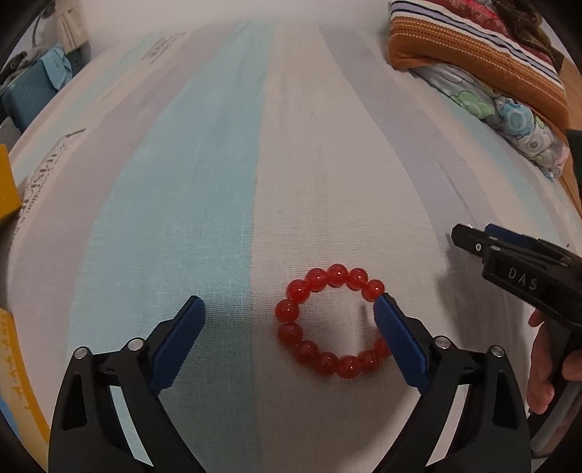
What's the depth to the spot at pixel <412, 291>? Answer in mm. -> 136
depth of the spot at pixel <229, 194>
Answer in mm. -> 166
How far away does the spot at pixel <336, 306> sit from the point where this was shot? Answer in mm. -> 129
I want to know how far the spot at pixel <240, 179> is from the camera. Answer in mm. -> 175
